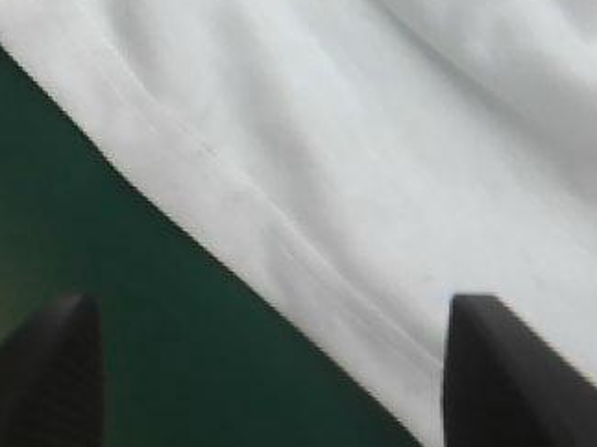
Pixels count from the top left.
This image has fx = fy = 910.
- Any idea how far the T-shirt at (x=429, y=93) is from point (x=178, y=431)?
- Close to 4.3in.
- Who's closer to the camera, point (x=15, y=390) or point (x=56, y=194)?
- Point (x=15, y=390), by the look of it.
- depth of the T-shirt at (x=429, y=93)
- 9.2in or so.
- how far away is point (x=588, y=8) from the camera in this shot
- I'd say 9.3in.
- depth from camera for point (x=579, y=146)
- Roughly 9.4in.
